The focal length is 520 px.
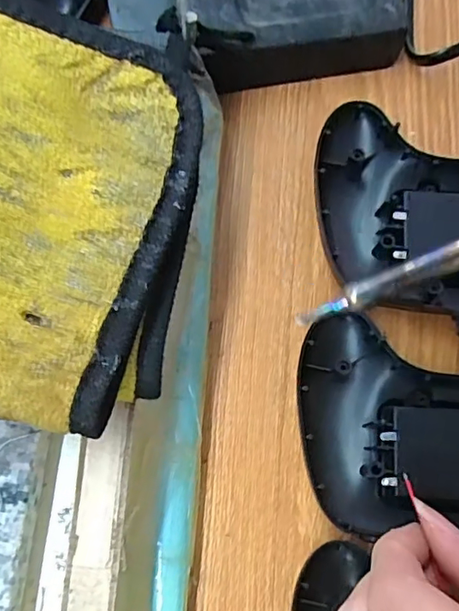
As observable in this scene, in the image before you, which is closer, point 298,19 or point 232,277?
point 232,277

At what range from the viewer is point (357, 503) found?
0.195 metres

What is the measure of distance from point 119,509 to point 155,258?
0.270 ft

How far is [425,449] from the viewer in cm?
20.3

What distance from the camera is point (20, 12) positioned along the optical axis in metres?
0.199

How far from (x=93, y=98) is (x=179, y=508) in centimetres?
15.0

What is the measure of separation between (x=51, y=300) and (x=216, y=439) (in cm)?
8.8

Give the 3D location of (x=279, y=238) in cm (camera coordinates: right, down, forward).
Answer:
(2.0, -2.6, 24.4)

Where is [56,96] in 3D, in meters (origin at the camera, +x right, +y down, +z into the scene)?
(-0.061, -0.069, 0.194)

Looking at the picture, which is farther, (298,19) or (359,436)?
(298,19)

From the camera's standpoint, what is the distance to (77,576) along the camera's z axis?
0.493 feet

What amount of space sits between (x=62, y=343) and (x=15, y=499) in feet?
0.217

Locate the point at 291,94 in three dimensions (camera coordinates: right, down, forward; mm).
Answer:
(26, -94, 274)

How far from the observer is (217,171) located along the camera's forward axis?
0.243 m

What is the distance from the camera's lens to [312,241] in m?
0.244

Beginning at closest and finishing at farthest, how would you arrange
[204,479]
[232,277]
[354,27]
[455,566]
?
[455,566] → [204,479] → [232,277] → [354,27]

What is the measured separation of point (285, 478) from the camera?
206mm

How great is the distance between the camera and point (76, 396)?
0.480ft

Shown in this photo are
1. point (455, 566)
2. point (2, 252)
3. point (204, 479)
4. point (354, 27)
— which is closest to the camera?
point (455, 566)

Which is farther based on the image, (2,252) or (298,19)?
(298,19)

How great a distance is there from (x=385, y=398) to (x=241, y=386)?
0.190 ft

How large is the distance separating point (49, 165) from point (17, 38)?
0.151ft

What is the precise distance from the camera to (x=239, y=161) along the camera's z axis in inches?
10.10
